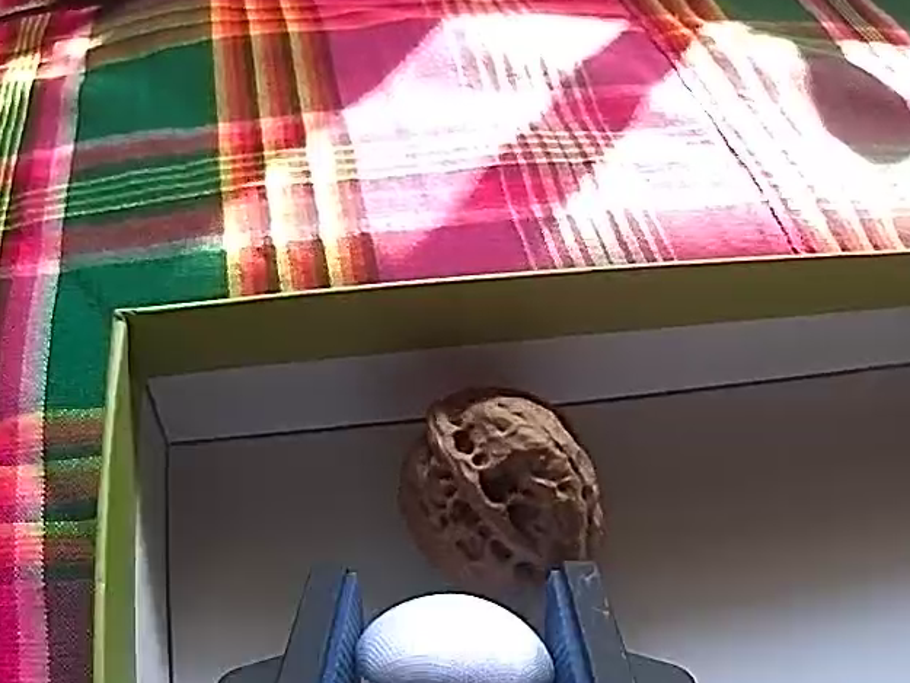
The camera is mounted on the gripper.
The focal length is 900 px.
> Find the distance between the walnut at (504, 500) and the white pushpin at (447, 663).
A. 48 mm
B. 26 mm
B. 26 mm
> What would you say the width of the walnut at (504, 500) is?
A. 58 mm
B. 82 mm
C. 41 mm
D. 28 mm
D. 28 mm
